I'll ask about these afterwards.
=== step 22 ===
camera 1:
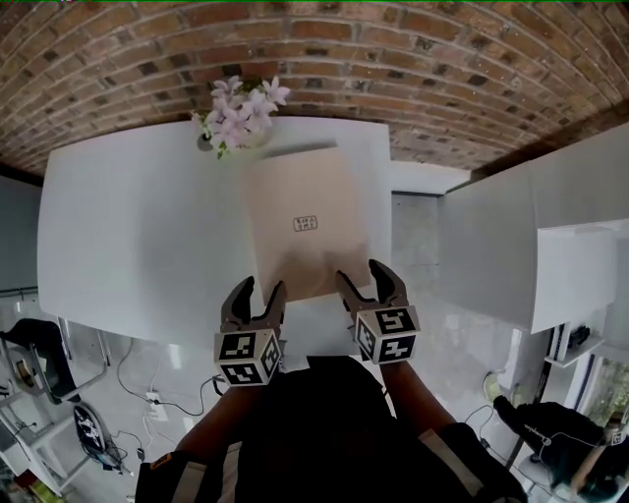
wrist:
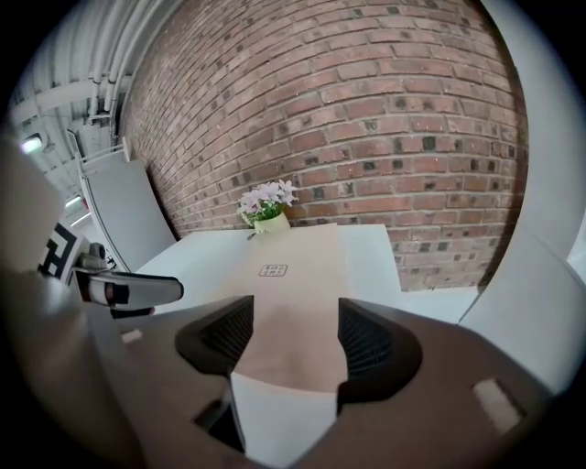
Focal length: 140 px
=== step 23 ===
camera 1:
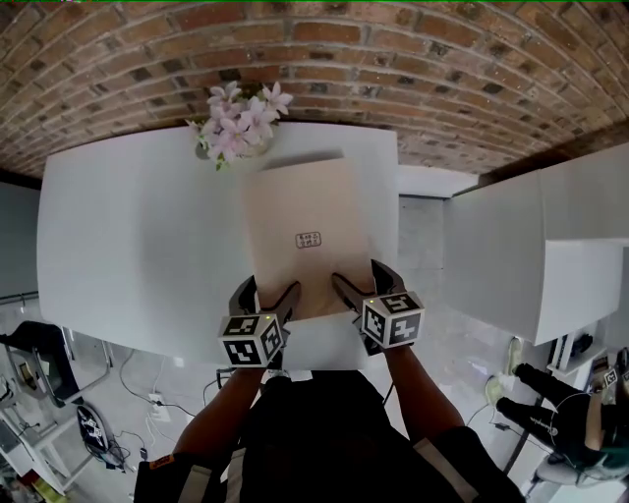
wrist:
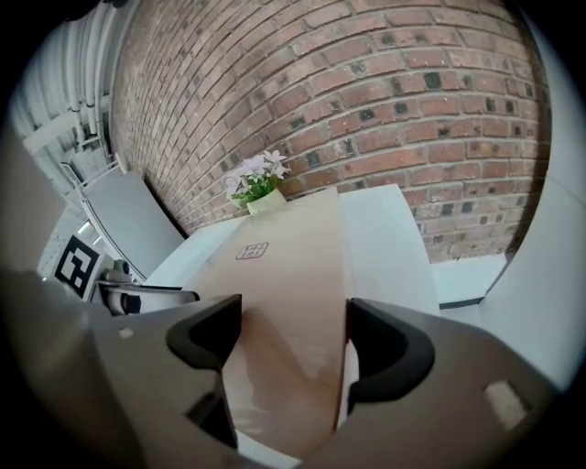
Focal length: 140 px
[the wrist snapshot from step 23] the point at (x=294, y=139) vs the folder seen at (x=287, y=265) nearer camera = folder seen at (x=287, y=265)
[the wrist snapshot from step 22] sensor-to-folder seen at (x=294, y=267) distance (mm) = 237
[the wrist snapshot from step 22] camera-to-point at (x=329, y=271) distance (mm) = 207
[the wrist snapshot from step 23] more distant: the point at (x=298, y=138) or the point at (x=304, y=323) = point at (x=298, y=138)
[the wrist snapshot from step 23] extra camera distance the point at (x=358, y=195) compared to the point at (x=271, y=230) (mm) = 159
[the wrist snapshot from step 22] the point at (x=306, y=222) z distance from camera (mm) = 527
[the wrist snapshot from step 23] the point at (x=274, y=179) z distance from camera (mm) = 376
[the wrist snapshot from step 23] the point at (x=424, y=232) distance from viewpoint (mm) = 362
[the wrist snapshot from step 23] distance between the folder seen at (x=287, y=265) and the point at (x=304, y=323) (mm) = 48
